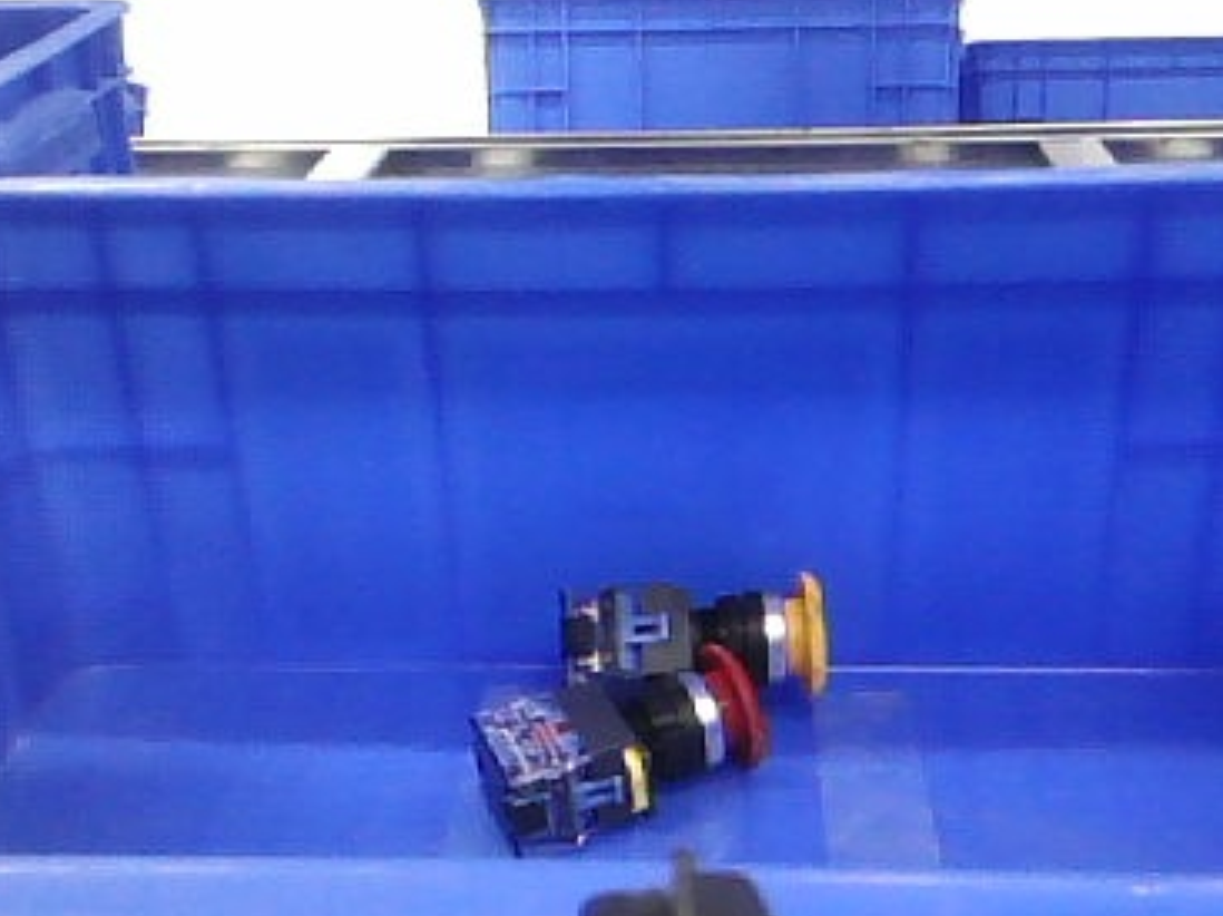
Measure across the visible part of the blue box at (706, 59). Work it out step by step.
Physical size ≈ 36.7 cm
Edges: (490, 64), (958, 55)
Apparent size = √((958 − 490)² + (64 − 55)²) = 468 px
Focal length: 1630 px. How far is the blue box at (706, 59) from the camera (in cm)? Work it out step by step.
Distance = focal length × physical size ÷ apparent size = 1630 × 36.7 ÷ 468 = 127.8 cm
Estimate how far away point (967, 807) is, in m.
0.443
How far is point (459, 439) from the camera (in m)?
0.480
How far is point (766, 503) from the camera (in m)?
0.483
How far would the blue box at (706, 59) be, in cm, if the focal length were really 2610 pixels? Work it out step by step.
Distance = focal length × physical size ÷ apparent size = 2610 × 36.7 ÷ 468 = 204.7 cm
